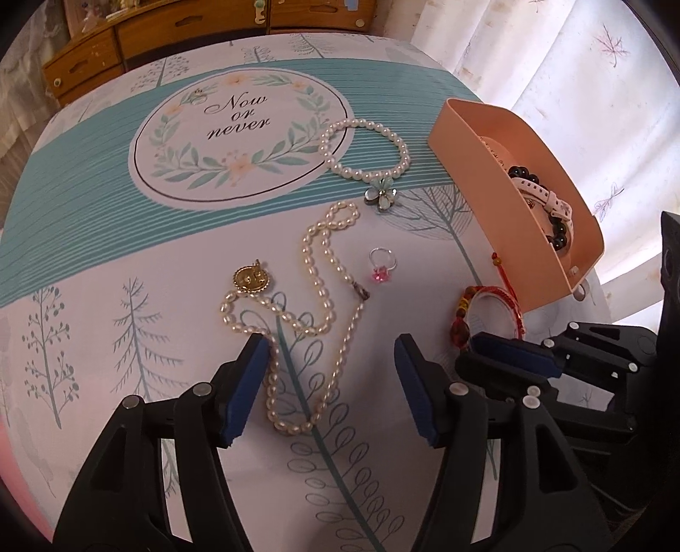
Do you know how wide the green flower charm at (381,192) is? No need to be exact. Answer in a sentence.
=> For the green flower charm at (381,192), the width is 18 mm.
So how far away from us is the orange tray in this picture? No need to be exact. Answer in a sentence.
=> The orange tray is at a depth of 131 mm.
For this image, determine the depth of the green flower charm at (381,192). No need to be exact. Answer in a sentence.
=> The scene depth at the green flower charm at (381,192) is 170 mm.
